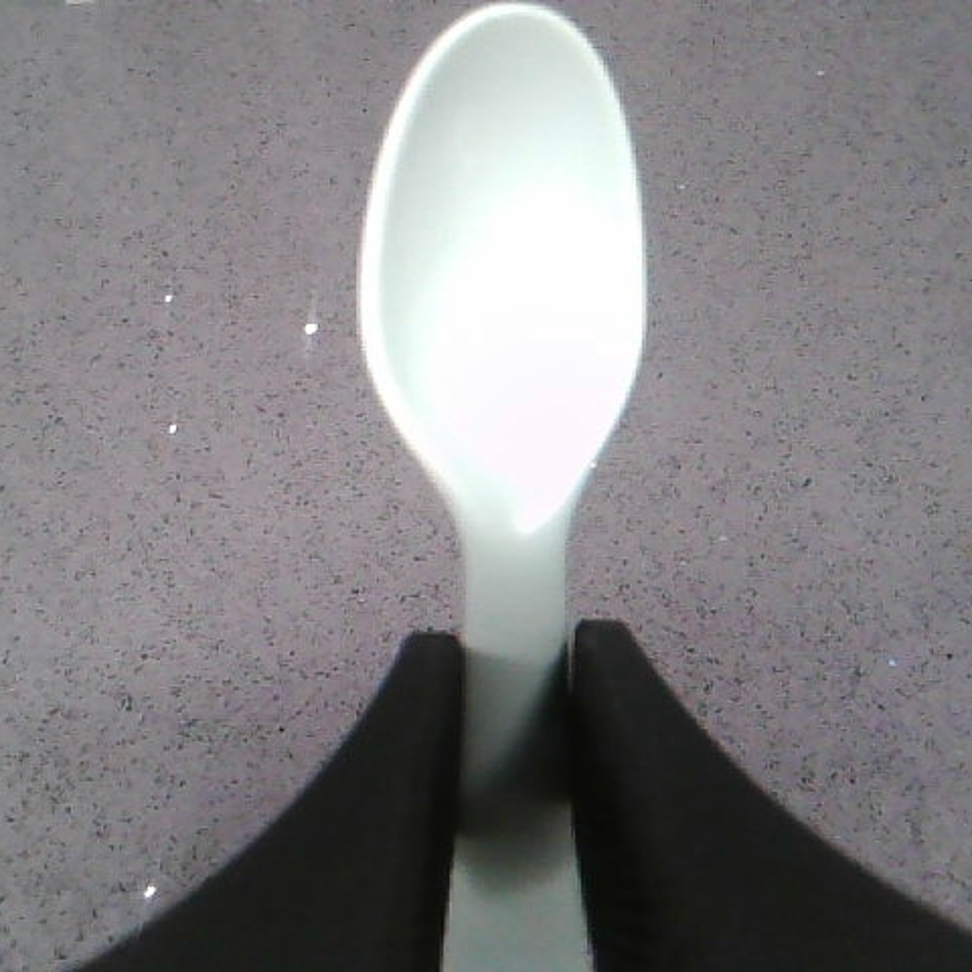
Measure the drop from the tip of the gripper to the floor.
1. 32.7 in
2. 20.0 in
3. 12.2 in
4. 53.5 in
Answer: 3
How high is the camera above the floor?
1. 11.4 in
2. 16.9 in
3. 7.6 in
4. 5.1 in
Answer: 2
